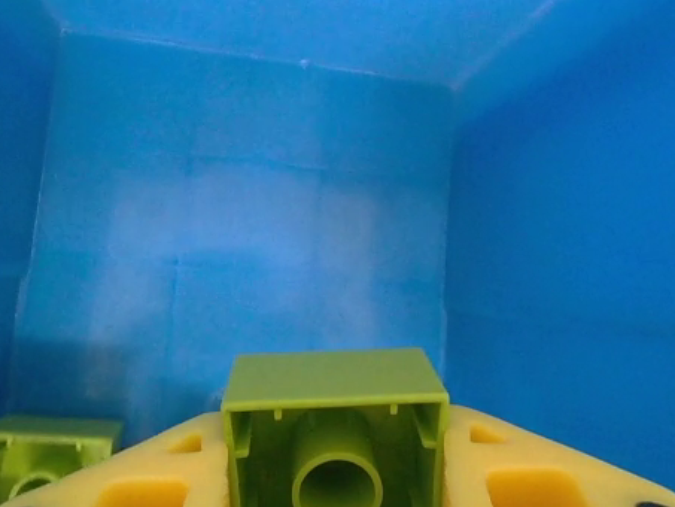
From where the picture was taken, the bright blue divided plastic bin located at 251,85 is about 18cm away.
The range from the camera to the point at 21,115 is 15cm.
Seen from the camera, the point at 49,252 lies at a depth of 16cm.
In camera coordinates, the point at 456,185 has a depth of 18cm.
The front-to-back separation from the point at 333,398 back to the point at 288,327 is 10cm.
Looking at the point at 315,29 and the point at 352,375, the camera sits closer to the point at 352,375.
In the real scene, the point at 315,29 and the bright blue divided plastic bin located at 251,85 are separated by 3cm, point to point.
